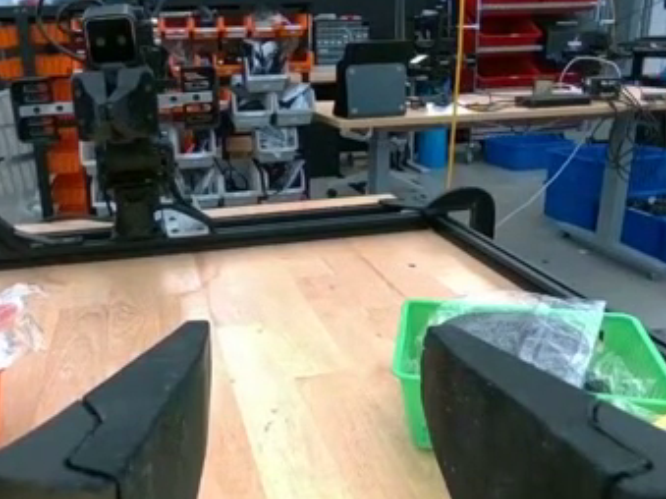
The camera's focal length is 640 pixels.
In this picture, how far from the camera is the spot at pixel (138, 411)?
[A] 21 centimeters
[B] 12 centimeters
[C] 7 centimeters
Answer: C
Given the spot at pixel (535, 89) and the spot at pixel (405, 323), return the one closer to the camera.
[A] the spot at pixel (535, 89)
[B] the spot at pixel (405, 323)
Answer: B
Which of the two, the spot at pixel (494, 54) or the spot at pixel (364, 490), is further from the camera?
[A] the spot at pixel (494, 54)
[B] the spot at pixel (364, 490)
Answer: A
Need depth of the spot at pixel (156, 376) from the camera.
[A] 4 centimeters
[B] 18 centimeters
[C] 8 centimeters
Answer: C
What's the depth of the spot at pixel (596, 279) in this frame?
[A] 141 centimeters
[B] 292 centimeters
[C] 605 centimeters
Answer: B
